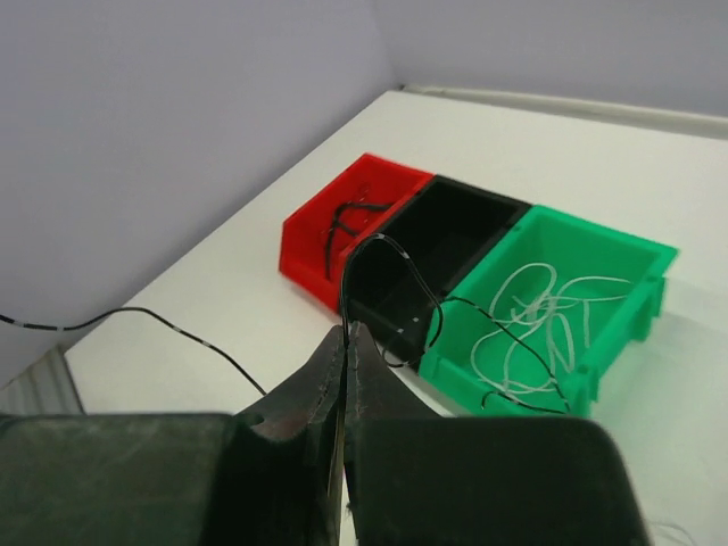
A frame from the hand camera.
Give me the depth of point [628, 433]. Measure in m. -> Point [628, 433] appears at a camera distance of 0.324 metres.
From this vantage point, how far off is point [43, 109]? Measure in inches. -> The z-distance from the camera to point [43, 109] is 21.3 inches.
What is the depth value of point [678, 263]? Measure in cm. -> Along the camera's viewing axis, point [678, 263] is 40.1 centimetres out.
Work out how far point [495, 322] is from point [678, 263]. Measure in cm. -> The distance separating point [495, 322] and point [678, 263] is roughly 17.5 centimetres.
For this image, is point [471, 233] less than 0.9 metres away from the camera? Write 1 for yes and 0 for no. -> 1
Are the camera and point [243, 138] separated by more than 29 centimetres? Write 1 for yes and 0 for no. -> 1
